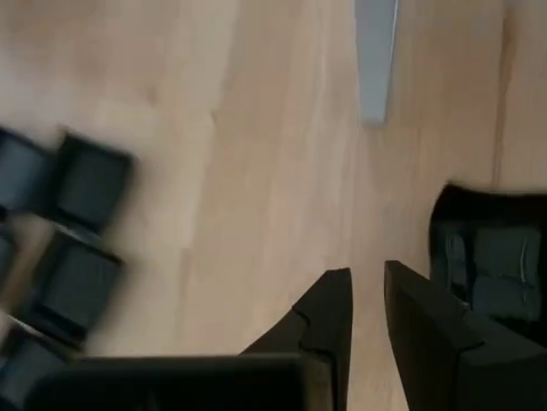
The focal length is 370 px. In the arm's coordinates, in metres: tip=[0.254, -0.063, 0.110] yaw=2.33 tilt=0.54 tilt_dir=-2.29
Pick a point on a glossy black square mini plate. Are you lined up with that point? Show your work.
Glossy black square mini plate: at (78, 274)
Spot straight below the gripper: (356, 277)
Gap right in the picture ≈ -0.181 m
Gap up in the picture ≈ 0.002 m
Picture right, in the arm's axes = (cos(yaw), sin(yaw)) = (cos(2.33), sin(2.33)) = (-0.688, 0.725)
Picture up, in the arm's axes = (-sin(yaw), cos(yaw)) = (-0.725, -0.688)
Move = gap right × picture right + gap up × picture up = -0.181 × (-0.688, 0.725) + 0.002 × (-0.725, -0.688) = (0.123, -0.133) m
New position = tip + move = (0.254, -0.063) + (0.123, -0.133) = (0.377, -0.196) m
Distance to move = √(0.123² + (-0.133)²) = 0.181 m
Lined up (within 0.02 m)? 0.181 ≥ 0.02, so no
